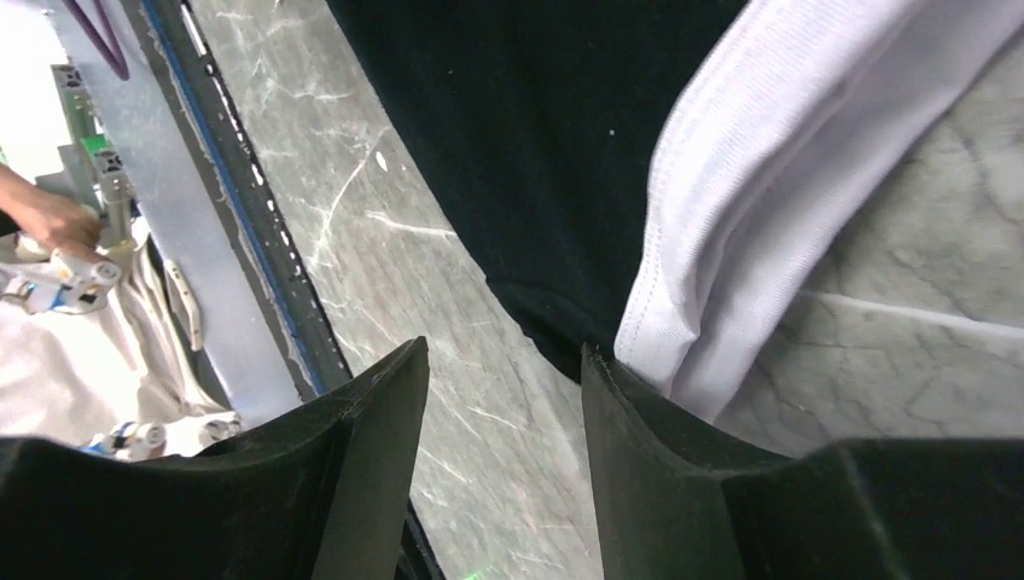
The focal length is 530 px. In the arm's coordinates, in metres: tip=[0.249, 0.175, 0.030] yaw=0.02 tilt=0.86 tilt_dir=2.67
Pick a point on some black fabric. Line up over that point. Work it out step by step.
Black fabric: pixel (528, 87)
Going straight down, the gripper lands at: (540, 331)
Offset right in the image ~ -0.003 m
Offset up in the image ~ 0.070 m
Image right, in the arm's axes = (cos(yaw), sin(yaw)) = (cos(0.02), sin(0.02)) = (1.000, 0.020)
Image up, in the arm's axes = (-sin(yaw), cos(yaw)) = (-0.020, 1.000)
Move = offset right * image right + offset up * image up = -0.003 * (1.000, 0.020) + 0.070 * (-0.020, 1.000) = (-0.004, 0.070) m
New position = tip + move = (0.249, 0.175) + (-0.004, 0.070) = (0.245, 0.245) m
Distance to move = sqrt((-0.004)**2 + 0.070**2) = 0.070 m
Lined up already (within 0.02 m)? 0.070 >= 0.02, so no
